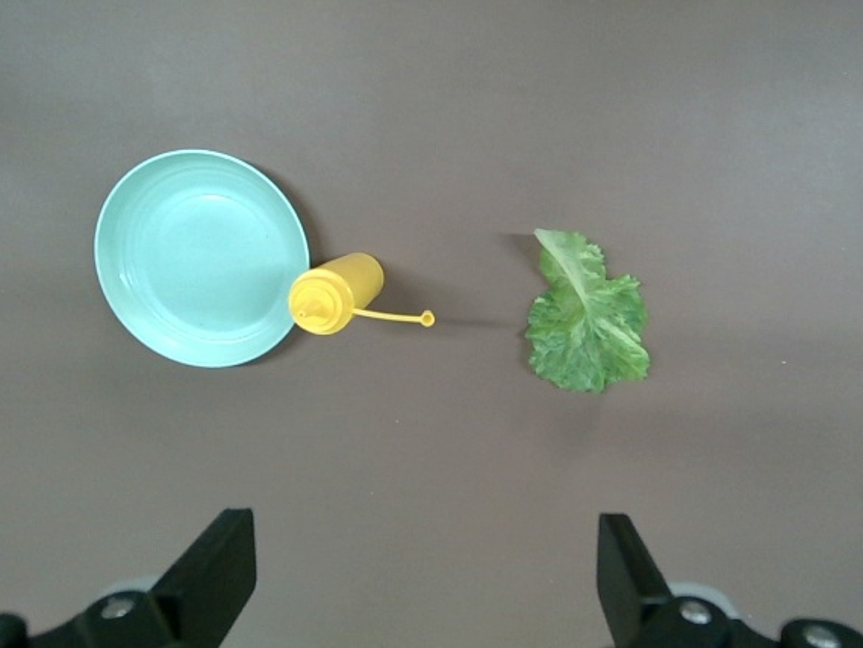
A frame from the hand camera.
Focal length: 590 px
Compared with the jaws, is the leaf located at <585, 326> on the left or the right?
Should be right.
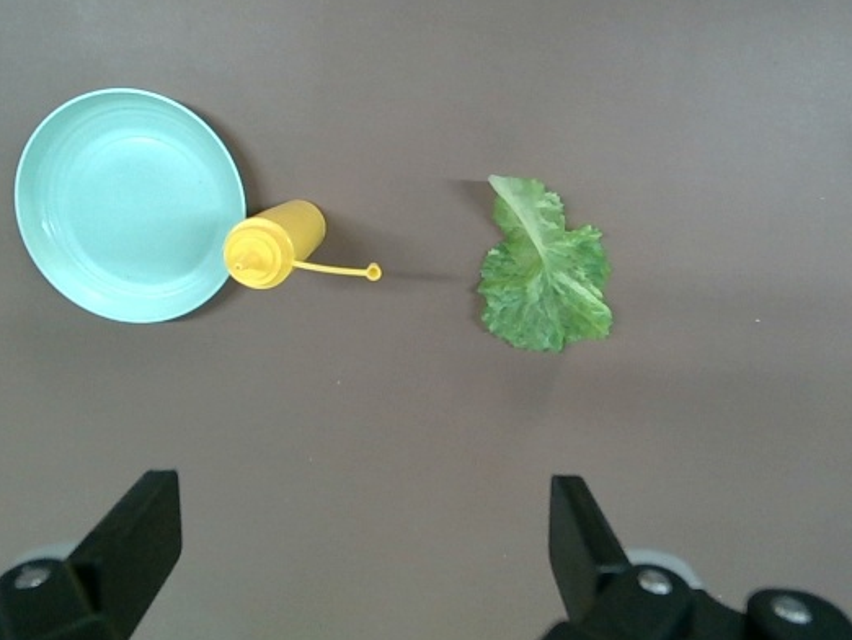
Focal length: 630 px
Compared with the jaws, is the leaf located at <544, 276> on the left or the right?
Should be right.
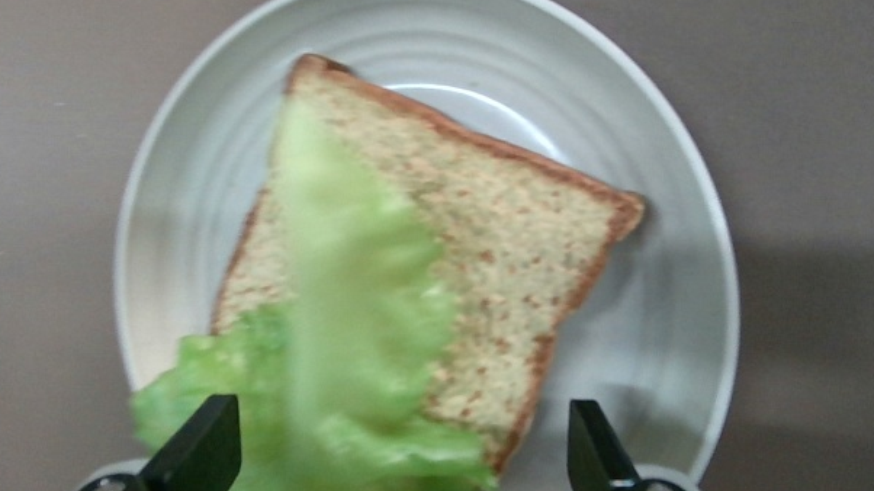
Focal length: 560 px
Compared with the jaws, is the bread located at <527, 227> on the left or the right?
Should be right.
